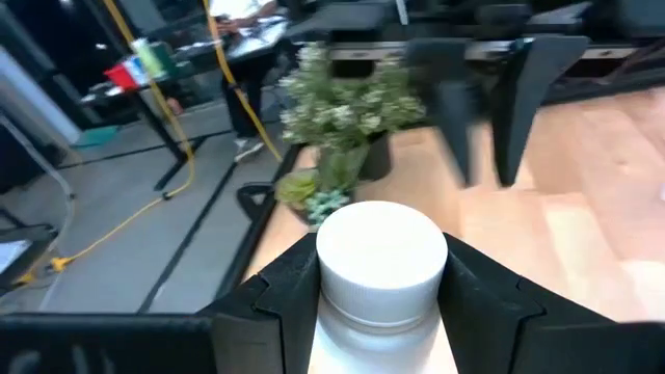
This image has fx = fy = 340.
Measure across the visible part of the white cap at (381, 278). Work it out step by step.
Actual span ≈ 4.0 cm
Opposite edges: (381, 202), (381, 326)
Span in the image = 326 − 202 = 124 px
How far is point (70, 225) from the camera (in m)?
2.69
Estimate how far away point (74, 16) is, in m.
3.29
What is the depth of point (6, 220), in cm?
287.4
